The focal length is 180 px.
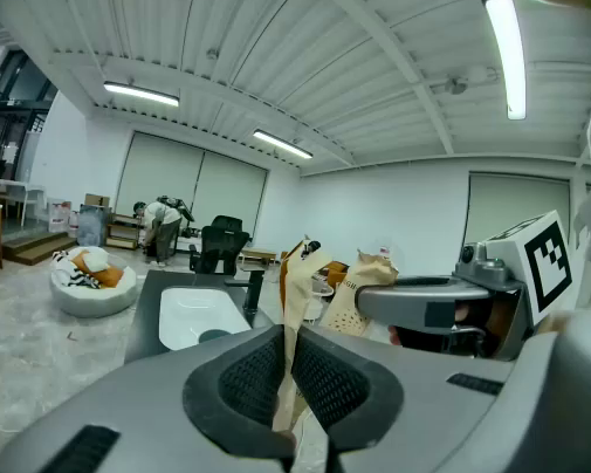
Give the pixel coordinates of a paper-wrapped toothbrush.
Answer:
[299, 281]

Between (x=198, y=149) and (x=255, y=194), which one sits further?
(x=255, y=194)

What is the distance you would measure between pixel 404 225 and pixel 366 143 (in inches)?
68.58

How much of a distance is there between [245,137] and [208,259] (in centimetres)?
353.0

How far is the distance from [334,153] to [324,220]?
1.724 m

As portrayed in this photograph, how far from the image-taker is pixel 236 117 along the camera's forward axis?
10.331 ft

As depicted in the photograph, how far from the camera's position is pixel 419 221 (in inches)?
108.96

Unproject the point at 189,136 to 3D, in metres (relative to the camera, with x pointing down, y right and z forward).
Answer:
(-2.579, -2.671, 3.740)

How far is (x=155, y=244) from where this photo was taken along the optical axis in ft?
9.959

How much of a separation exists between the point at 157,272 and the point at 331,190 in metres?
4.374

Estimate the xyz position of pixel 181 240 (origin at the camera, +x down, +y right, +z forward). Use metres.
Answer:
(0.087, -2.783, 3.872)

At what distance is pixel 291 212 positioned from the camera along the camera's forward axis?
5.663m

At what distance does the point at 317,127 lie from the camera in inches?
118.41

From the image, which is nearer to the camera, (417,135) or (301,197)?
(417,135)

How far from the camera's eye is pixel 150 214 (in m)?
2.615

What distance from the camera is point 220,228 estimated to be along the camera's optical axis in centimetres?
179.4

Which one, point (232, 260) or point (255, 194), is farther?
point (255, 194)

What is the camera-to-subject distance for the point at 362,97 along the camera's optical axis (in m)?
2.007
